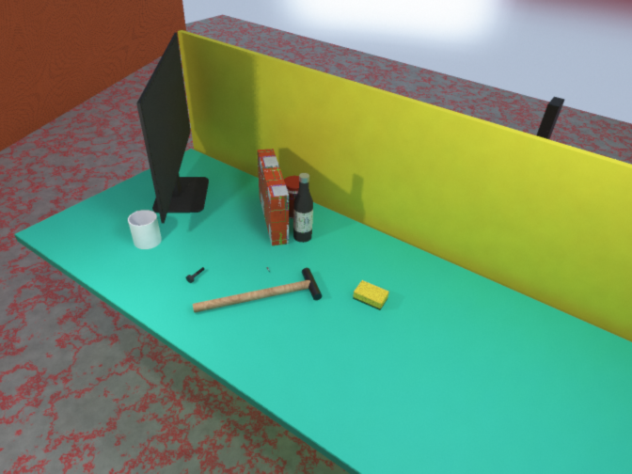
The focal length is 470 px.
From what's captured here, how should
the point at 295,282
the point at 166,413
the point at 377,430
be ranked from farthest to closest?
the point at 166,413, the point at 295,282, the point at 377,430

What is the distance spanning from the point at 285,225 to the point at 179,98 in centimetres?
61.5

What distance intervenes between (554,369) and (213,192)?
121.7 cm

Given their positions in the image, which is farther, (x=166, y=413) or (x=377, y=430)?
(x=166, y=413)

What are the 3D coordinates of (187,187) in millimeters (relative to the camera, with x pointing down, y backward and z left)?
(-178, -1710, 463)

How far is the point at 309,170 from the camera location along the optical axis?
1.654m

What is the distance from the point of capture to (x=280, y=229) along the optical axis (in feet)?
4.777

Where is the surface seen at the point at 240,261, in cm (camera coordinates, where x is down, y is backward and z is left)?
(7.5, -142.5, 22.8)

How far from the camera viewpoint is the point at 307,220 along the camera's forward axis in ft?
4.781

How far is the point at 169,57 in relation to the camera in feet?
4.935

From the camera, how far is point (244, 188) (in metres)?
1.739

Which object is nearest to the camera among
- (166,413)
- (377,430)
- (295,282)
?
(377,430)

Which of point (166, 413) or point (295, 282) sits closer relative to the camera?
point (295, 282)

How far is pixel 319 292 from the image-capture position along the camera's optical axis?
1304 millimetres

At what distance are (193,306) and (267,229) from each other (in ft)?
1.324

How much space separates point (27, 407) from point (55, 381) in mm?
136

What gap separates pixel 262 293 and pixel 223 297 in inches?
4.17

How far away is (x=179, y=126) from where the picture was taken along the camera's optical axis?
1633 millimetres

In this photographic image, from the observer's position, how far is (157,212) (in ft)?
5.235

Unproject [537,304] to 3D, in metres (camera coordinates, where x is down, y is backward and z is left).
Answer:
(0.194, -1.333, -0.638)

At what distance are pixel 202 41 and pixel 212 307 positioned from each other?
95.5 cm

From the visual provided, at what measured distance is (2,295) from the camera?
94.96 inches
